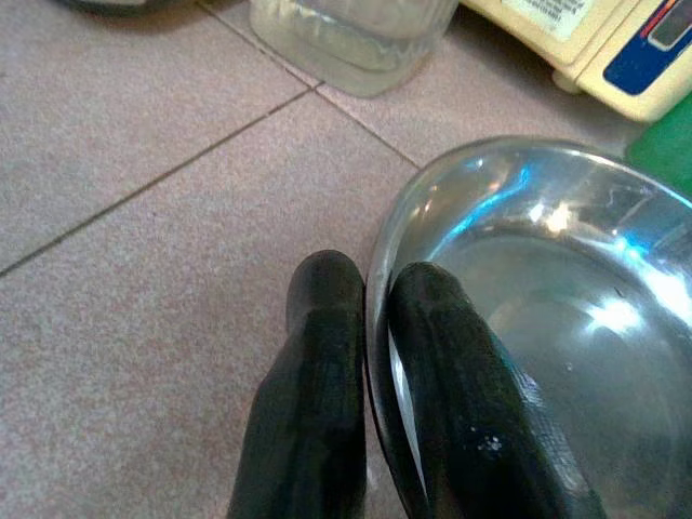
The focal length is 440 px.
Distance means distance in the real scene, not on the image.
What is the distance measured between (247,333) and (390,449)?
2.24 inches

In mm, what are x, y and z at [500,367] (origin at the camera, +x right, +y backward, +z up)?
(22, -63, -16)

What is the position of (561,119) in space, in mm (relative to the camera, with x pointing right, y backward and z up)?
(108, -220, 72)

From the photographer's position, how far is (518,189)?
0.162 meters

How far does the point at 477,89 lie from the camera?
0.699 feet

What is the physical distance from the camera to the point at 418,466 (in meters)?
0.074

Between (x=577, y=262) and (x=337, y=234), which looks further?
(x=577, y=262)

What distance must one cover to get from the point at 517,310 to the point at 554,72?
137 mm

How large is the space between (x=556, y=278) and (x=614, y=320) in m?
0.027

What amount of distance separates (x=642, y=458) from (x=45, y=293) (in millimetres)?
179

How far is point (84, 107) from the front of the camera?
0.144 meters

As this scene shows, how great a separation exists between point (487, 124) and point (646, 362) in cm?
11.7

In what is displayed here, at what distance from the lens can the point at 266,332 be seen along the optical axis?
0.121 meters

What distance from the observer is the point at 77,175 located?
130 mm

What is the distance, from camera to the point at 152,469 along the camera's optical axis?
97 millimetres

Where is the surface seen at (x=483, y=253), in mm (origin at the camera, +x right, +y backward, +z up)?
(49, -158, 3)

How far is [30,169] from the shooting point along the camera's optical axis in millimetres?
127

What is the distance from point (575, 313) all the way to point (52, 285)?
168 millimetres

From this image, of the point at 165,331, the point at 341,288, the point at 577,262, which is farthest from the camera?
the point at 577,262

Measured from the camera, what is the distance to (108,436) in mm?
98

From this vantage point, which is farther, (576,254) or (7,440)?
(576,254)

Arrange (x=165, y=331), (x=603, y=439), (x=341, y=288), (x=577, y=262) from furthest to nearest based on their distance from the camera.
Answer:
(x=577, y=262)
(x=603, y=439)
(x=165, y=331)
(x=341, y=288)

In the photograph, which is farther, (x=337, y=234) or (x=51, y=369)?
(x=337, y=234)
